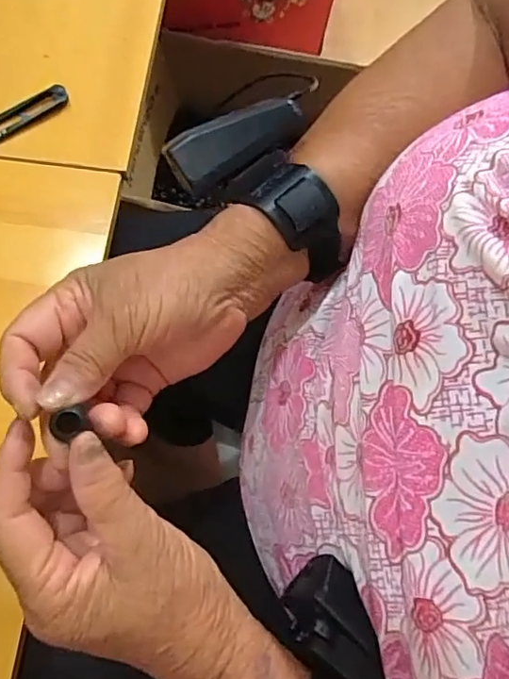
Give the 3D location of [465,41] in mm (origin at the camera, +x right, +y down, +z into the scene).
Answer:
(104, -151, 291)

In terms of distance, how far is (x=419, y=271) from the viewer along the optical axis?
0.733ft

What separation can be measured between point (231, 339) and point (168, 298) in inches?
2.02

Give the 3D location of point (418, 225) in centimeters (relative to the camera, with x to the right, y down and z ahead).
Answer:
(6.3, -4.5, 22.6)

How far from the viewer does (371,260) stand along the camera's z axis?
0.832ft

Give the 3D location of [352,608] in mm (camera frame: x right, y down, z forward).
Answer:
(43, 123, 268)

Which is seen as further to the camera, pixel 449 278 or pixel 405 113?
pixel 405 113

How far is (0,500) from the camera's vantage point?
230 millimetres

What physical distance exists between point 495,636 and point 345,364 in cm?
12.5

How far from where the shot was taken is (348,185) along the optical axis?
0.952 feet

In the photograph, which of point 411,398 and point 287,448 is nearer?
point 411,398

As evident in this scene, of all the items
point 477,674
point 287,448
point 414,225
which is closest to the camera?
point 477,674

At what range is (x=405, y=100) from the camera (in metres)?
0.290

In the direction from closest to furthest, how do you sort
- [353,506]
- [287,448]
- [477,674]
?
[477,674] < [353,506] < [287,448]

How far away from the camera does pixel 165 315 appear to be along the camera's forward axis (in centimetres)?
25.7

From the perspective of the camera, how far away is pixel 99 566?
0.235m

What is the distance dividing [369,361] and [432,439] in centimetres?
4.6

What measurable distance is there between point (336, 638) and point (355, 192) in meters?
0.210

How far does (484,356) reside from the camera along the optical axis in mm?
207

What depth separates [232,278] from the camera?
27.2cm

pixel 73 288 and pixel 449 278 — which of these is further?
pixel 73 288

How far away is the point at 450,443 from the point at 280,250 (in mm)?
126

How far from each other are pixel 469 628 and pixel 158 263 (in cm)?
18.8
